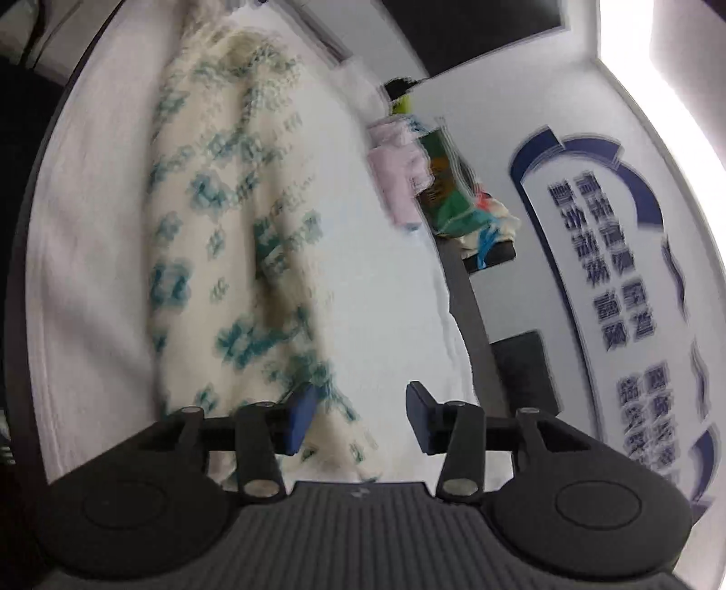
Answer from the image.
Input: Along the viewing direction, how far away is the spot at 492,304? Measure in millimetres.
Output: 2550 millimetres
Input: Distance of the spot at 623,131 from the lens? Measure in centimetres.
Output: 203 centimetres
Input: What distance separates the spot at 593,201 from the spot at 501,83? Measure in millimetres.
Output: 1433 millimetres
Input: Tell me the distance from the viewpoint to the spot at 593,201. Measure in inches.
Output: 87 inches
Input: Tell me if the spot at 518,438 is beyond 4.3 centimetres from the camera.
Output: Yep
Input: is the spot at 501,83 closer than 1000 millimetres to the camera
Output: Nope
